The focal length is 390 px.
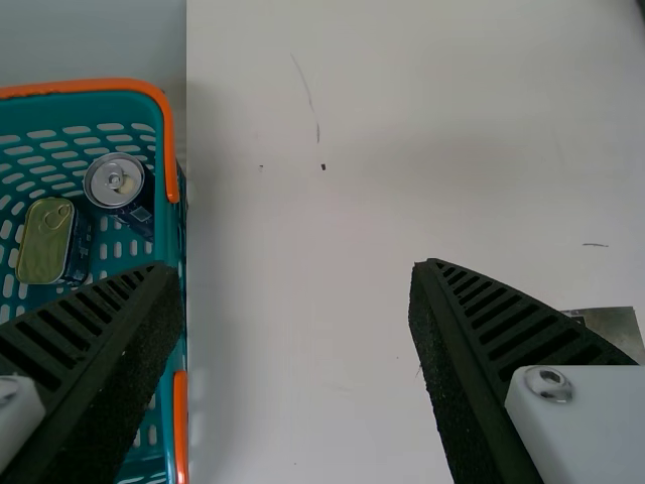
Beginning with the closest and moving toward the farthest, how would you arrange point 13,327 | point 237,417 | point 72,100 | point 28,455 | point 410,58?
point 28,455
point 13,327
point 237,417
point 72,100
point 410,58

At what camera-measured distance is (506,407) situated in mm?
69

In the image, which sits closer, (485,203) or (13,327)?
(13,327)

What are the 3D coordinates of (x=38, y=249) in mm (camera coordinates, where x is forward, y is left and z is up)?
(439, 320, -15)

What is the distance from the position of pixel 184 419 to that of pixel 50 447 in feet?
0.73

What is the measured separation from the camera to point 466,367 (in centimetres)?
7.9

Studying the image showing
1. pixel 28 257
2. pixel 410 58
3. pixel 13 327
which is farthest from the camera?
pixel 28 257

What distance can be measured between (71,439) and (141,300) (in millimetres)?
37

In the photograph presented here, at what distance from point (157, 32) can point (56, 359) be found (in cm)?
49.4

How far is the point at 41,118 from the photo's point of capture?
0.36m

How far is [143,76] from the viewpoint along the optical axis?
530mm

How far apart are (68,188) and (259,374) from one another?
335 mm

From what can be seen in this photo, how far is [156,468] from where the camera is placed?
29.1 cm

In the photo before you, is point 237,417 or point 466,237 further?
point 466,237

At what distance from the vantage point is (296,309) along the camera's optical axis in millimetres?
334

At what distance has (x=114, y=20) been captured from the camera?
0.45m

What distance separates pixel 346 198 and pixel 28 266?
1.190ft

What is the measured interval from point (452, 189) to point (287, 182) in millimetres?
153

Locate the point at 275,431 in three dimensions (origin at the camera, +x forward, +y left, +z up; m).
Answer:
(0.308, 0.037, -0.154)

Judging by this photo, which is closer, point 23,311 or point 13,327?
point 13,327

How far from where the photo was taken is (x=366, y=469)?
302mm

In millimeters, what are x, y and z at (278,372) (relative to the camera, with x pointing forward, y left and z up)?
(320, 36, -111)

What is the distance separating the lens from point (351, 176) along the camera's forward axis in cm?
36.7
